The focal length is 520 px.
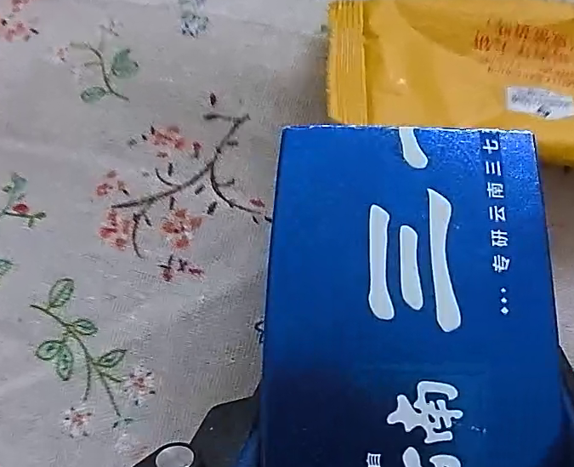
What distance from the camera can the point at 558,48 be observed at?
0.505 feet

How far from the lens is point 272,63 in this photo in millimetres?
166

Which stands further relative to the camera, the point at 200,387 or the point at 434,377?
the point at 200,387

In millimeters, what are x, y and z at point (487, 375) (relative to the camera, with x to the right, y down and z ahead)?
(34, 25, 85)

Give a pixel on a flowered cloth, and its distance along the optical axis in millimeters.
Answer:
(24, 151), 159 millimeters

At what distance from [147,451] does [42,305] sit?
51mm

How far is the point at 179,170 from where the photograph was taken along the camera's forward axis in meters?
0.156

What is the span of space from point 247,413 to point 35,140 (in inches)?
4.72

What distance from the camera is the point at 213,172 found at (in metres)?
0.156

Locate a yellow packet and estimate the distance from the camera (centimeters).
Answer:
[500,83], 14.8 centimeters

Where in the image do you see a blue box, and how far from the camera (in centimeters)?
[415, 381], 8.6 centimeters

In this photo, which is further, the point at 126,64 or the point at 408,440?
the point at 126,64

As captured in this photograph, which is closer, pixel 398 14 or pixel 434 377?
pixel 434 377

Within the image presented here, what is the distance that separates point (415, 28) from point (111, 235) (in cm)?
11.2

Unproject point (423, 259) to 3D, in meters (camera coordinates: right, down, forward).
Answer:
(0.025, 0.005, 0.094)

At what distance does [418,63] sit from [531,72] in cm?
4.0

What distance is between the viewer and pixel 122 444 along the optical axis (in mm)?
126

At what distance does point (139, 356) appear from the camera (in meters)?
0.136

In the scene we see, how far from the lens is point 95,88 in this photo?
0.166 meters

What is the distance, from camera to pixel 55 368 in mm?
134
